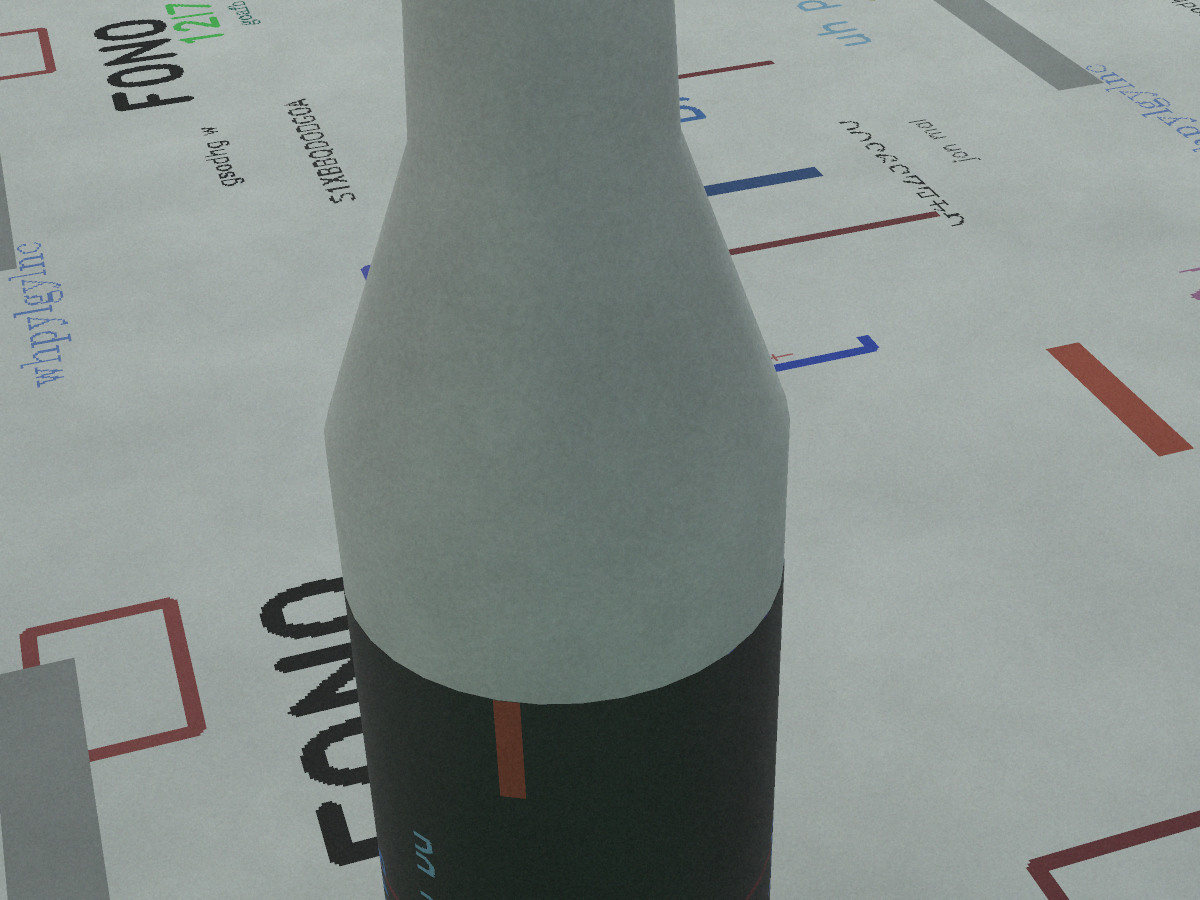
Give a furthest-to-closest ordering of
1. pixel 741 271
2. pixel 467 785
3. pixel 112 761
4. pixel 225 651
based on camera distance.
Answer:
1. pixel 741 271
2. pixel 225 651
3. pixel 112 761
4. pixel 467 785

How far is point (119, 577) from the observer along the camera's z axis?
1.408ft

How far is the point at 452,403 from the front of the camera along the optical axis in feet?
0.675

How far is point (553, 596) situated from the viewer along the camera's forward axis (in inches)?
8.32

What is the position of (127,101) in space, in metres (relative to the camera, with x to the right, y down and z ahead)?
(-0.174, -0.128, 0.661)

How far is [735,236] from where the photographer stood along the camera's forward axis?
563 millimetres

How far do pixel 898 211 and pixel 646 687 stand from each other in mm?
379

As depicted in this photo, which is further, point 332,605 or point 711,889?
point 332,605

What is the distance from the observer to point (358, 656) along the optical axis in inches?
9.43

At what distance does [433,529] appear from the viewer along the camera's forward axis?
0.211 m

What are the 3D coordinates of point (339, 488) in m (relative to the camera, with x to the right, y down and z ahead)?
(-0.032, 0.005, 0.223)

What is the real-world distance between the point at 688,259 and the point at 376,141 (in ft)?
1.437

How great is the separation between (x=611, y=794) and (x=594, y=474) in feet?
0.158

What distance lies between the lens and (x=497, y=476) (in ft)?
0.676

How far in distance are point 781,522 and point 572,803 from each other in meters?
0.045

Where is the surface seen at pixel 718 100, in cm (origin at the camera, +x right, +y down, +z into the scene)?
(4.3, -12.6, 64.9)

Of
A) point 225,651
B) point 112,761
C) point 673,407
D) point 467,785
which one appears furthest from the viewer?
point 225,651

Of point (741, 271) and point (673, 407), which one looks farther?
point (741, 271)

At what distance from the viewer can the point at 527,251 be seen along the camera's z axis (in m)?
0.199

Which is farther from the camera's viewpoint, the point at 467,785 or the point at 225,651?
the point at 225,651

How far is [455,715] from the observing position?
226 millimetres

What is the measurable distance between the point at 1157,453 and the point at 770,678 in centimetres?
25.0

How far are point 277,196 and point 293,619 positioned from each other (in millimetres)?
220
